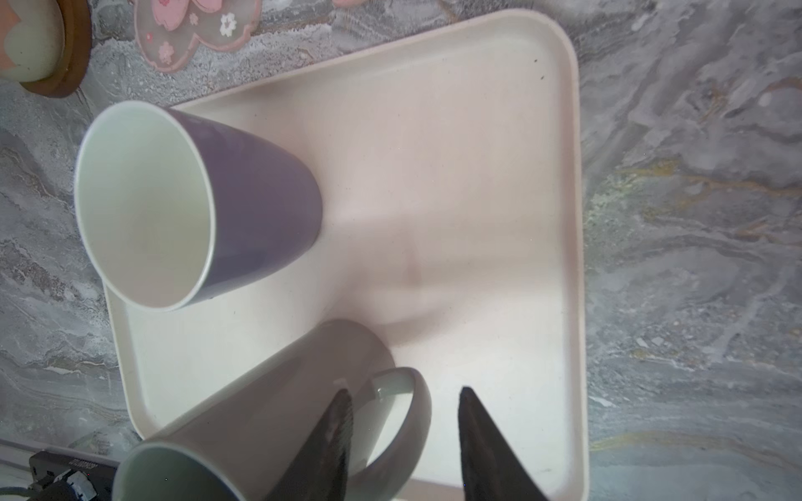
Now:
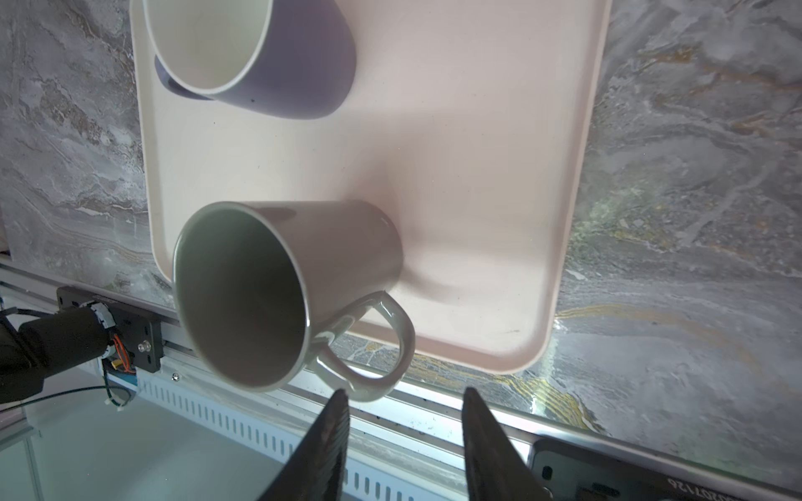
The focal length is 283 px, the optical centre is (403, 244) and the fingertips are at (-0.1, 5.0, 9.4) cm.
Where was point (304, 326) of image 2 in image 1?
out of view
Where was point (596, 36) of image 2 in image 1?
[570, 156]
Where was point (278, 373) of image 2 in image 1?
out of view
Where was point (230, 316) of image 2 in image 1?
out of view
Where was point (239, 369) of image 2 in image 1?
out of view
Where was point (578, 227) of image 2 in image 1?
[592, 350]
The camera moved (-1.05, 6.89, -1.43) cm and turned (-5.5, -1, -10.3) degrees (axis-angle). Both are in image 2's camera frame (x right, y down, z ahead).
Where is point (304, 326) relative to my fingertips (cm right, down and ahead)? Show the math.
Match in image 1: out of view, so can't triangulate
Estimated depth ≈ 17.4 cm
Right of the camera ≈ -6.1 cm
Down from the camera ≈ 4.7 cm
Offset = (right, down, depth) - fingertips = (-6.1, 4.7, 17.4) - (-0.1, 5.0, 9.4) = (-6.0, -0.3, 8.0) cm
Between the fingers? no
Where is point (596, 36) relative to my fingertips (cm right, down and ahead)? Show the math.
Match in image 1: (570, 156)
Lens distortion: small
Corrected for the turn = (570, 156) rotated by (5.5, 1, 10.3) degrees = (598, 158)
Disparity in y = 158 - 36 = 122 px
Pixels from centre = 158 - 244 = -86 px
Depth = (focal length × move down - pixels from centre × move ahead) / disparity = (283 × 6.89 - (-86) × (-1.43)) / 122 = (1949.87 - 122.98) / 122 = 1826.89 / 122 = 15.0 cm
Right of the camera ≈ 10.3 cm
Down from the camera ≈ -10.4 cm
Offset = (right, down, depth) - fingertips = (10.3, -10.4, 15.0) - (-0.1, 5.0, 9.4) = (10.4, -15.4, 5.6) cm
Between the fingers? no
